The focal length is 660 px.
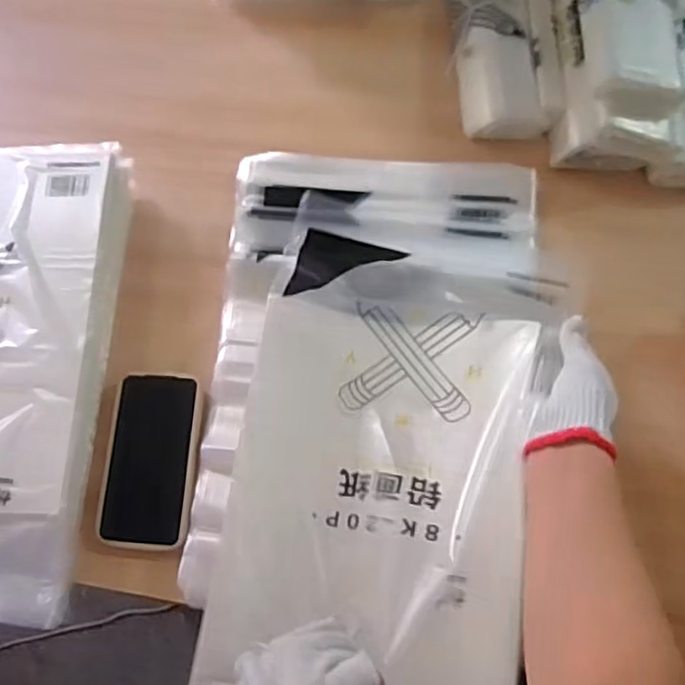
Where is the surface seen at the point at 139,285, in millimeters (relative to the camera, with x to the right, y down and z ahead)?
(-208, -57, 659)

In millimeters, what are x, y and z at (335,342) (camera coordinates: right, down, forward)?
(-9, 1, 596)

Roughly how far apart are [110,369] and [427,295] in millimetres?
313

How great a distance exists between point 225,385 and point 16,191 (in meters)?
0.292

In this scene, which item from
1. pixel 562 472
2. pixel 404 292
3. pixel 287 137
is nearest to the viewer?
pixel 562 472

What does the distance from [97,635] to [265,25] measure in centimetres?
115.6

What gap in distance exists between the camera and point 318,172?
2.390 ft

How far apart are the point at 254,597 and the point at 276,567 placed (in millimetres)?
29

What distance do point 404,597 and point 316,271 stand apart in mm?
312

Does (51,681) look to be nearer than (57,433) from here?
No

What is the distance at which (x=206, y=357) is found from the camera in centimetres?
64.3

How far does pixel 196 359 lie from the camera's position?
638 mm

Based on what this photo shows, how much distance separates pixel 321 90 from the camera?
0.815 m

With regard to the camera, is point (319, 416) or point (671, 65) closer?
point (319, 416)

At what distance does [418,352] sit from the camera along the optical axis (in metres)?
0.584

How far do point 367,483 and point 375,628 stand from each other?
0.372ft

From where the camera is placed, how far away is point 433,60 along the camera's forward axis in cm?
79.8

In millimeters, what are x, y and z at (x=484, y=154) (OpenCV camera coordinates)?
(149, -201, 759)

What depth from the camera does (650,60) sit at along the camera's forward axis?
0.663 meters

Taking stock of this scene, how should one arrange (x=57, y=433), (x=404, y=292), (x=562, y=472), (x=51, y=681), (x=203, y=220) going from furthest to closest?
1. (x=51, y=681)
2. (x=203, y=220)
3. (x=404, y=292)
4. (x=57, y=433)
5. (x=562, y=472)

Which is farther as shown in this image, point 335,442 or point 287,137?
point 287,137

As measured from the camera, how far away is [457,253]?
68.8 centimetres

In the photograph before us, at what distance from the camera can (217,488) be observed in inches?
23.51
